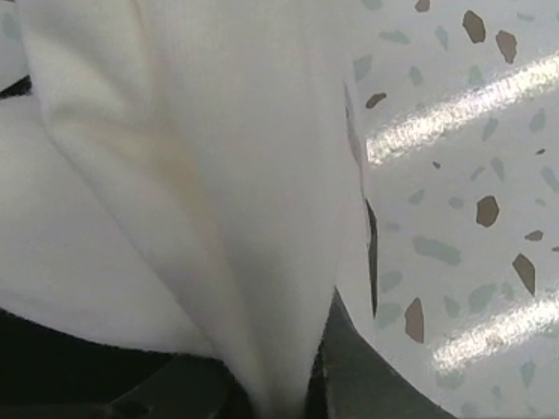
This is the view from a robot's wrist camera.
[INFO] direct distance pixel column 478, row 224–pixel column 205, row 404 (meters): 0.302
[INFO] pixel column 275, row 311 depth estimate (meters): 0.089
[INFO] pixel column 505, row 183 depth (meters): 0.347
